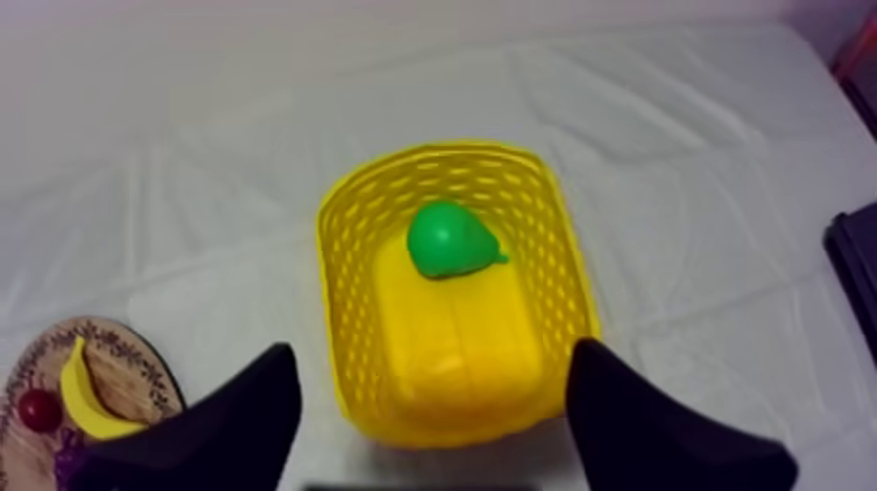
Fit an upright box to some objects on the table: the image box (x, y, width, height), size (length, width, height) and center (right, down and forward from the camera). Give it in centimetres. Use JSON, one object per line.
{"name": "yellow plastic basket", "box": [317, 141, 282, 307], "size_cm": [21.0, 18.0, 9.8], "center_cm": [1.2, 4.2, 38.4]}

